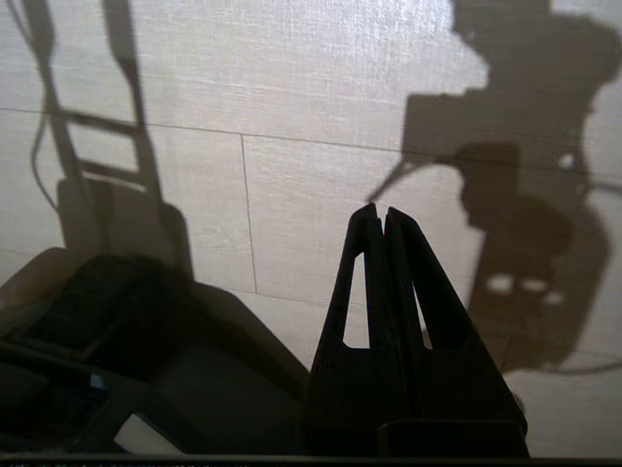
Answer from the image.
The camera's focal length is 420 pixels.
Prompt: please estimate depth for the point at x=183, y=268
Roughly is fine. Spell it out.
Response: fifty-two centimetres

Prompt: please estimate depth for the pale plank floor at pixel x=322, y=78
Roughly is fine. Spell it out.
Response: thirty-six centimetres

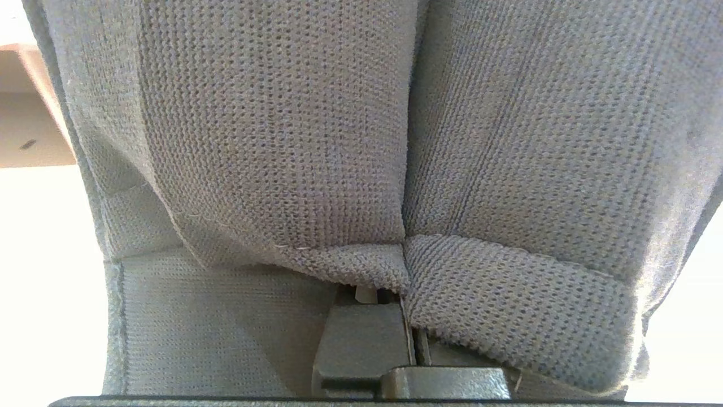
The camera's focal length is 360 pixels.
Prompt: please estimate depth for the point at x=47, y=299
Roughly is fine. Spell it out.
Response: eighty centimetres

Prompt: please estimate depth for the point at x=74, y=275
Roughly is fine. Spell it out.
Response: eighty-five centimetres

